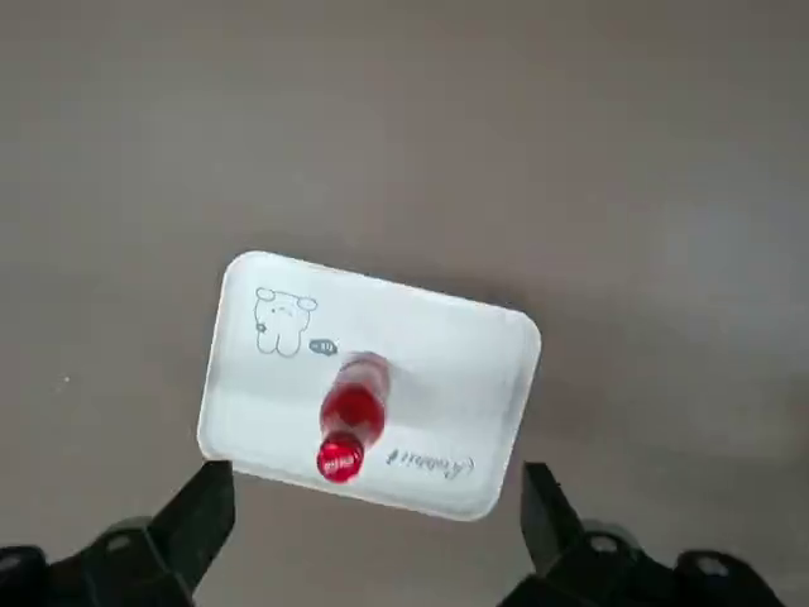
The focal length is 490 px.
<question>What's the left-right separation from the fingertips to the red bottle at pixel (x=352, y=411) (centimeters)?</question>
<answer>3.3 centimeters to the left</answer>
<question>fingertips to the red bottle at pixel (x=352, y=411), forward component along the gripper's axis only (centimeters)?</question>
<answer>18.4 centimeters</answer>
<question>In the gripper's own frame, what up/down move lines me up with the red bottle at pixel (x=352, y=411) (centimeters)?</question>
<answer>4.4 centimeters down</answer>
